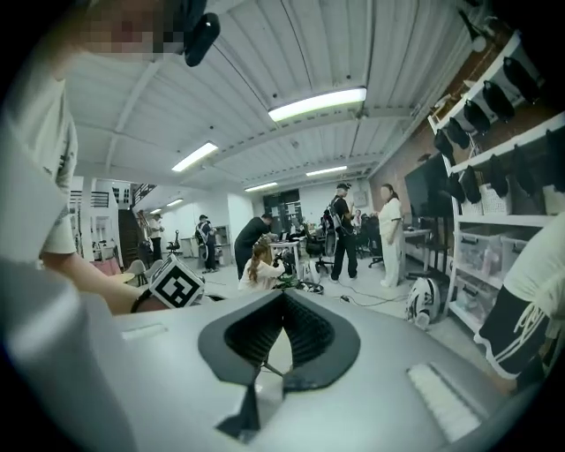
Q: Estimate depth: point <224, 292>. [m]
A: 2.187 metres
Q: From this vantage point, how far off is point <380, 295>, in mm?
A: 1449 millimetres
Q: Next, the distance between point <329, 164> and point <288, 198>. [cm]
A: 175.6 centimetres
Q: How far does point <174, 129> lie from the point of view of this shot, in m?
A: 1.478 metres
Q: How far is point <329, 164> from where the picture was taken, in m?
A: 3.575 metres
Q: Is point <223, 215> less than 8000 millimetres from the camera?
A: yes
